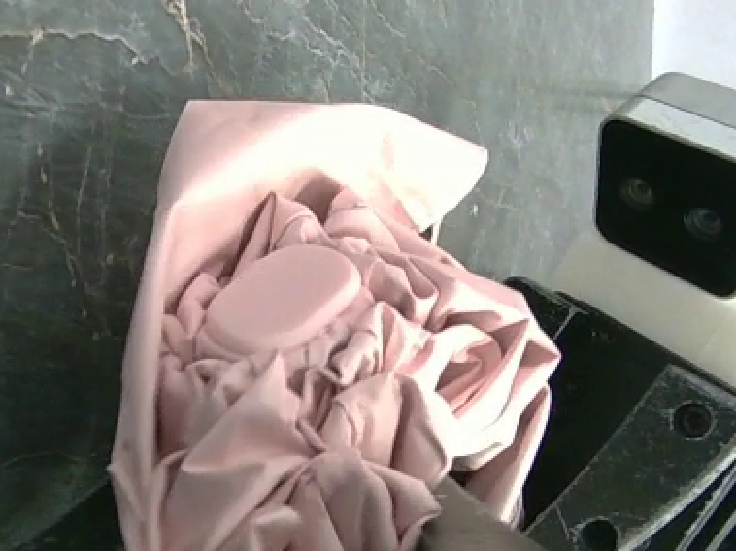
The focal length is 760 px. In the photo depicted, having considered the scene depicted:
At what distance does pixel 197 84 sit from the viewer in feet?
0.50

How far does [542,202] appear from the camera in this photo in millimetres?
467

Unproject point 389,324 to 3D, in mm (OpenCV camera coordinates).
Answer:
(3, 7, 114)

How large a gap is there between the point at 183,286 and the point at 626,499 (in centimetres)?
10.5

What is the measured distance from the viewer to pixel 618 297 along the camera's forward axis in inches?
8.00

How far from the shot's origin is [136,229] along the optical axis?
14.4cm

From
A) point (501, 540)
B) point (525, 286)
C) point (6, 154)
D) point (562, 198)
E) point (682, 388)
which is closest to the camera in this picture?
point (501, 540)

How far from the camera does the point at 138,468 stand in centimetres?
9.2

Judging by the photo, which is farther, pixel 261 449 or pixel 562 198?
pixel 562 198

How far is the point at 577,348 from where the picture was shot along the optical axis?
0.626ft

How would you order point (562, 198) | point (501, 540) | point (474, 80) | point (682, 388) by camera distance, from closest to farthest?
point (501, 540) < point (682, 388) < point (474, 80) < point (562, 198)

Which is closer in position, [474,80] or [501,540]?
[501,540]

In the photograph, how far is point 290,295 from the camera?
11.0 cm

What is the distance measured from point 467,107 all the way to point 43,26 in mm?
212

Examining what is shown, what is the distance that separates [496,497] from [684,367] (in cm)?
6.8

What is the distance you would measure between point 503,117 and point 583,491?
225 millimetres

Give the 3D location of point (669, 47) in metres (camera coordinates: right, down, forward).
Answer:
(0.302, -0.229, 0.814)

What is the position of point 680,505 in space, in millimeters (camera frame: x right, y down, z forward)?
(64, 48, 159)

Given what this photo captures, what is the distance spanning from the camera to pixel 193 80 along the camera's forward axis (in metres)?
0.15

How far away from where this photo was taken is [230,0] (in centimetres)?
15.8

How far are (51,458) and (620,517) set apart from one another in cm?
11.5

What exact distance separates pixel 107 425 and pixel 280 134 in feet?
0.22

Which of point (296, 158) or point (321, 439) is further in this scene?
point (296, 158)
